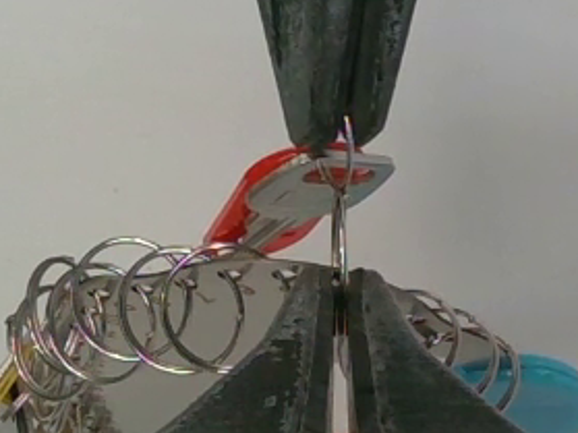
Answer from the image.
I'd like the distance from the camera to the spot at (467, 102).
About 0.458 meters

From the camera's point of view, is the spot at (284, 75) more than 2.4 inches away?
Yep

